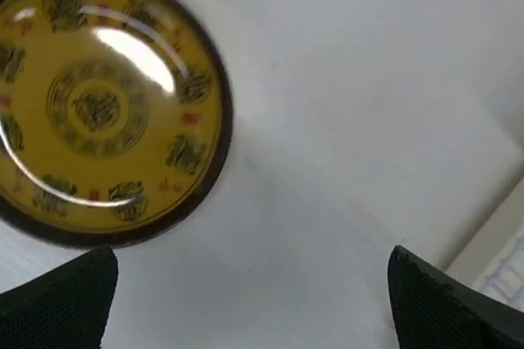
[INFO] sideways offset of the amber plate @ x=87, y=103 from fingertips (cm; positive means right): -10
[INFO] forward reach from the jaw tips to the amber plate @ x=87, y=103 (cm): 13
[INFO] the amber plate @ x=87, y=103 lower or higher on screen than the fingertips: higher
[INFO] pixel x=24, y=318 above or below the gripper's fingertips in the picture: below
